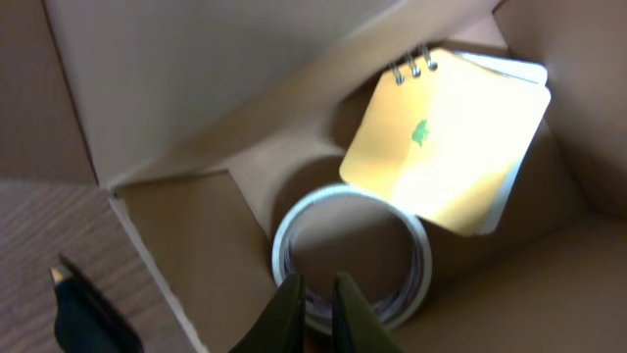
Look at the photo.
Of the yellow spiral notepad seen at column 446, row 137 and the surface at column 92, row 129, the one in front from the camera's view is the surface at column 92, row 129.
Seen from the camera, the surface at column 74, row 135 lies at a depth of 5 in.
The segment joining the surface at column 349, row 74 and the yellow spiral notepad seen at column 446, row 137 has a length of 2 in.
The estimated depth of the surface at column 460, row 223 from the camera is 6 in.
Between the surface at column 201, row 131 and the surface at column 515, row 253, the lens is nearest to the surface at column 201, row 131.
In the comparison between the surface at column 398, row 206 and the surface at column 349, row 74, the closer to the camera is the surface at column 349, row 74.
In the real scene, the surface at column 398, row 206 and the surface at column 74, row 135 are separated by 6 in, point to point.
